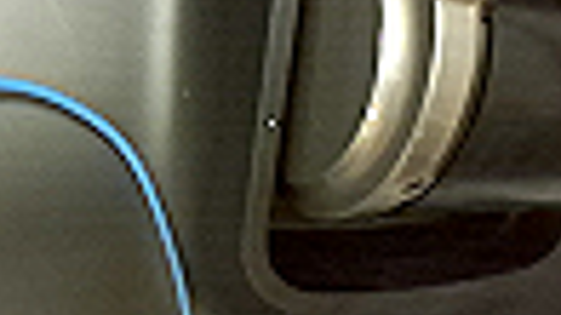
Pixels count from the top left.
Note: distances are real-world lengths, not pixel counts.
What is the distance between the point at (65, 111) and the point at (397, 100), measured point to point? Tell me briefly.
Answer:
5 in or so.
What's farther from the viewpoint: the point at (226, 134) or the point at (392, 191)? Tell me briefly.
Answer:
Farther: the point at (226, 134)
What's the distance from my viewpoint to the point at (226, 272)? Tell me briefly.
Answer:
Its depth is about 8 in.
